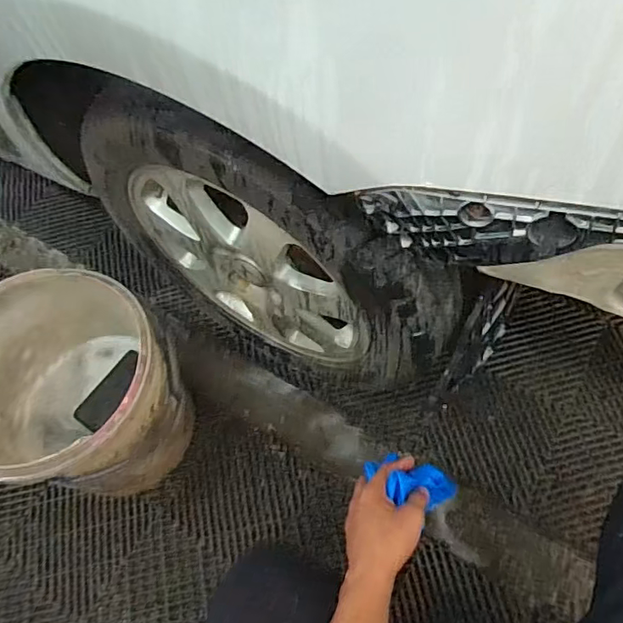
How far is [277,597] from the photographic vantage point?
849 millimetres

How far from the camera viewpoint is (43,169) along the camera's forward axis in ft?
2.96

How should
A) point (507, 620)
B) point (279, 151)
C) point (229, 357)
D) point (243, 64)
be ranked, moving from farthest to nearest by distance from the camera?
point (229, 357) → point (507, 620) → point (279, 151) → point (243, 64)

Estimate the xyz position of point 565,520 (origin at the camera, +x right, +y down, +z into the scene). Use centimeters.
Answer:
(41.1, 33.8, 85.0)

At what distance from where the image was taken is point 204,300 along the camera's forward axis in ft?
3.27

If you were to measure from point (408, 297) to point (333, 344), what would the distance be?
25.6 cm

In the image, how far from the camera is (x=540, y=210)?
37.5 cm

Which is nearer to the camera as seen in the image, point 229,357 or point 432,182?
point 432,182

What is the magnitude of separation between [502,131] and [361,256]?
24.4 centimetres

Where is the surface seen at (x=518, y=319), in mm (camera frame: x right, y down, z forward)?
(402, 16, 1029)

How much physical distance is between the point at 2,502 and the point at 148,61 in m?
0.82

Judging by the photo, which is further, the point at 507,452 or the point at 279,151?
the point at 507,452

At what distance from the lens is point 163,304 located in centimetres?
106.5

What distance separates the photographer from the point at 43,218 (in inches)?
46.44

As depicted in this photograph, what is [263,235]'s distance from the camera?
0.65 meters

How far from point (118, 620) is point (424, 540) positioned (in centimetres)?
49.5

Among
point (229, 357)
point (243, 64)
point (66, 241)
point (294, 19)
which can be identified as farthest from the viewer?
point (66, 241)

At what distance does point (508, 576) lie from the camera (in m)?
0.83

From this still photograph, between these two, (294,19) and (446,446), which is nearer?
(294,19)

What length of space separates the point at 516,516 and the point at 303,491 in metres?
0.35

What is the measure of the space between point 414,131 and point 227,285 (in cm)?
55.7

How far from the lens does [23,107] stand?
2.312ft

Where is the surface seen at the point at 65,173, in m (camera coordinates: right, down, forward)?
(-0.397, -0.223, 0.894)
